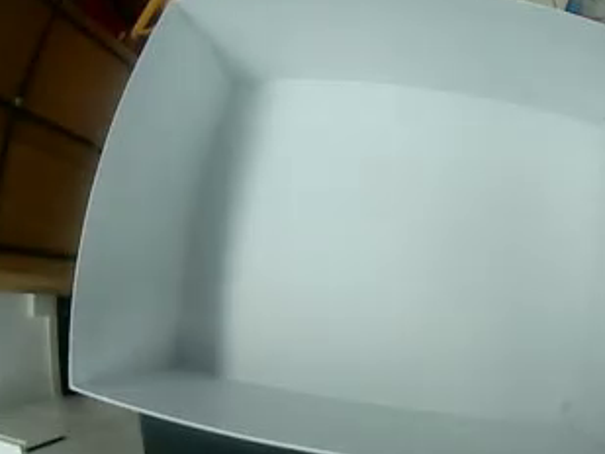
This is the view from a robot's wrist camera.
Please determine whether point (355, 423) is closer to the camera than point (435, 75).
yes
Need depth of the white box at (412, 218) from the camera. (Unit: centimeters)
33.9
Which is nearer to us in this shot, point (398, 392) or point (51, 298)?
point (398, 392)
